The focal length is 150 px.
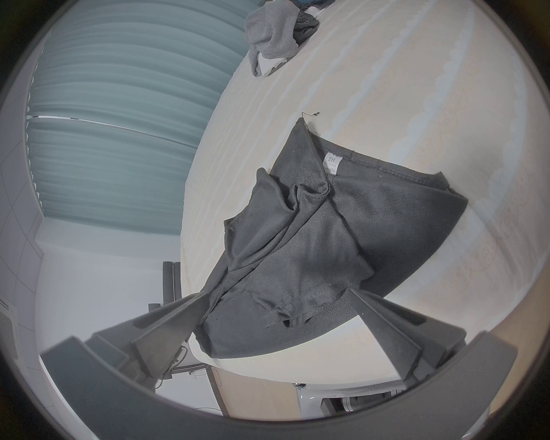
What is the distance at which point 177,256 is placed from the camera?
208.2cm

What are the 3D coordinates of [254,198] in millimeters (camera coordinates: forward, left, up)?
(214, 30, 33)

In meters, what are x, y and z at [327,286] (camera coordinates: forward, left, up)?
(0.109, -0.042, -0.052)

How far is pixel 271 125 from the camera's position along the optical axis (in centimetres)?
23.3

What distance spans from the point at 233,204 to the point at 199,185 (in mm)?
464

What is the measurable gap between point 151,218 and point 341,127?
2.50 metres

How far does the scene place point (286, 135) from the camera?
20.0 cm

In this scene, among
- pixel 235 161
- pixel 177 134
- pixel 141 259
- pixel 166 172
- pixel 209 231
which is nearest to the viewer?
pixel 235 161

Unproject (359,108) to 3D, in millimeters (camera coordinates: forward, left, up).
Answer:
(117, -85, 113)

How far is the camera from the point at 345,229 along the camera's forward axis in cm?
10.9

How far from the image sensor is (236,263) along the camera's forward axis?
0.21 meters

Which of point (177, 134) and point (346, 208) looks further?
point (177, 134)

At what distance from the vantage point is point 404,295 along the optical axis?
2.92 inches

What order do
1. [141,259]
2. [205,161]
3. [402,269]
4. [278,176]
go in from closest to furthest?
[402,269]
[278,176]
[205,161]
[141,259]

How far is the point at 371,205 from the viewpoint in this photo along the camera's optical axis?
97mm

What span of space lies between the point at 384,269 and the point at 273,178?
0.16m

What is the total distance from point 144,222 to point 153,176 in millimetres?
871

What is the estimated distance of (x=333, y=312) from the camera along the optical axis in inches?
4.13

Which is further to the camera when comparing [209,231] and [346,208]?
[209,231]

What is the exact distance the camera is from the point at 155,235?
2.03 metres

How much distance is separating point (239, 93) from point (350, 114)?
561 millimetres

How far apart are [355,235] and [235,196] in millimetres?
251

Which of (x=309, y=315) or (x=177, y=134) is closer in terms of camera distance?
(x=309, y=315)
